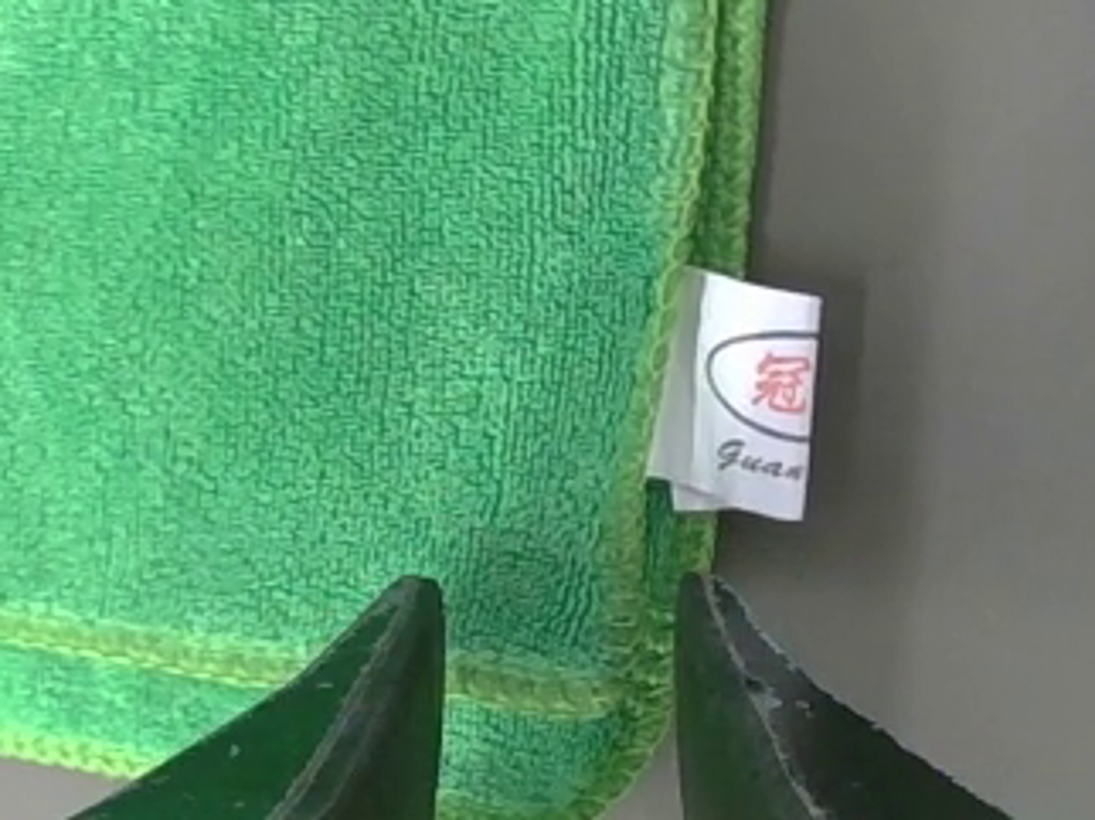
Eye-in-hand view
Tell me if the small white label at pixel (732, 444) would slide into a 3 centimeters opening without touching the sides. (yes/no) yes
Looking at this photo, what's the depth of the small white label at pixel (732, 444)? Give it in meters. About 0.144 meters from the camera.
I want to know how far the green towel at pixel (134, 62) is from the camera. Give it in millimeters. Somewhere near 156 millimeters.
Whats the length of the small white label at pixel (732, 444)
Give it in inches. Probably 1.0 inches.
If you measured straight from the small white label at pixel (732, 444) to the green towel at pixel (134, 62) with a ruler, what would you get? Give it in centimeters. Just about 8.3 centimeters.
